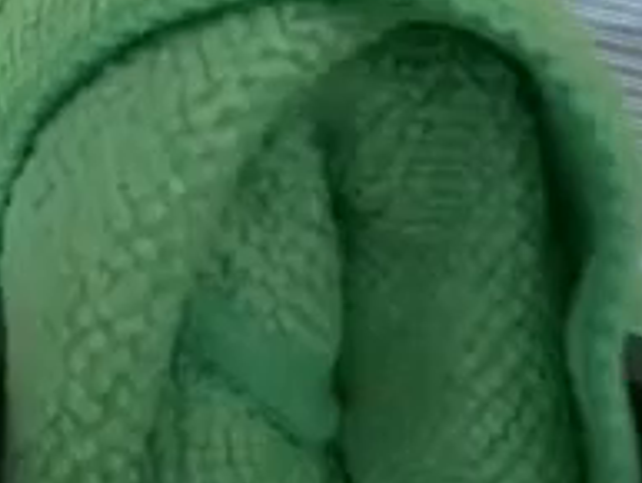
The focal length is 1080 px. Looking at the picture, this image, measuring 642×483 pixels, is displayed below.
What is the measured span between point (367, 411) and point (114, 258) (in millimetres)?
29

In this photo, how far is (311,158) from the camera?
3.53 inches

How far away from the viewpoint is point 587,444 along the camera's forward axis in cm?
8.9

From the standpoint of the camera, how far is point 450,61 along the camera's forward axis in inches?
3.52

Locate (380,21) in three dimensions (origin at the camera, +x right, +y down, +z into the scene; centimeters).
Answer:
(0.4, -1.7, 8.4)

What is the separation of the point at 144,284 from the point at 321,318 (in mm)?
17

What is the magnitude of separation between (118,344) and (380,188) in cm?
2.7

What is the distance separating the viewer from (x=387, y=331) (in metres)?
0.094

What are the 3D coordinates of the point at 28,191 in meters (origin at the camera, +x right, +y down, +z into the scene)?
(-0.024, -0.004, 0.085)

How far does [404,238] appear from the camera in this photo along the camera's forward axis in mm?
92

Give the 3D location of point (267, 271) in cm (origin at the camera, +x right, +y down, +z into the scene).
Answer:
(-0.5, 0.2, 8.7)

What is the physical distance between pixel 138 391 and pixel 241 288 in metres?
0.012

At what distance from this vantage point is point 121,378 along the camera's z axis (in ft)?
0.256

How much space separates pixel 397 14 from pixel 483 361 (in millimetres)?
28

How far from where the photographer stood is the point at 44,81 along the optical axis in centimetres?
8.5

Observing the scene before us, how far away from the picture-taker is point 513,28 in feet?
0.275

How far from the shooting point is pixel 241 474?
85 mm
